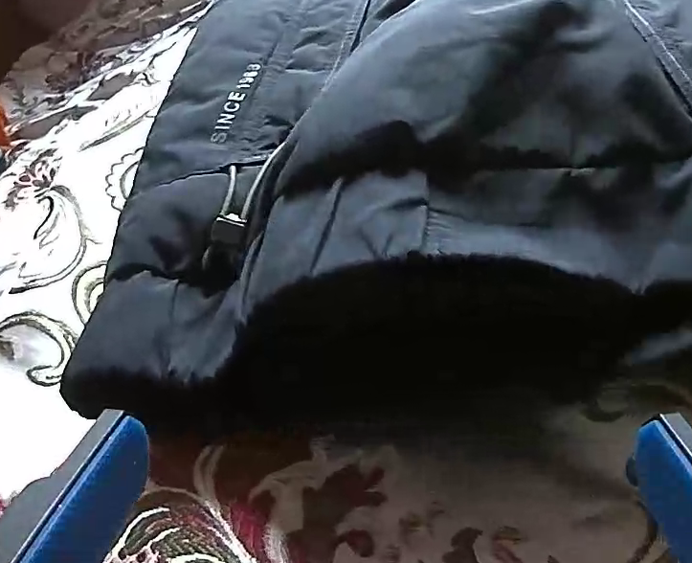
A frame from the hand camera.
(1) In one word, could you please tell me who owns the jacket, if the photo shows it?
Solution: Unknown
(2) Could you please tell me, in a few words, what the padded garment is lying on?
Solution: A patterned fabric surface
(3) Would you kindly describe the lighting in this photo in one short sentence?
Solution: The light is uneven, with the left side very bright and the area beneath the jacket's hem in deep shadow.
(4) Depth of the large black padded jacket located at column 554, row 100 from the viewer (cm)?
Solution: 15.0 cm
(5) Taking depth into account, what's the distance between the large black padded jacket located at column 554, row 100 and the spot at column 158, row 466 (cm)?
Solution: 15.0 cm
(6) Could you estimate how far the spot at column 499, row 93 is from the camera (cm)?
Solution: 15.1 cm
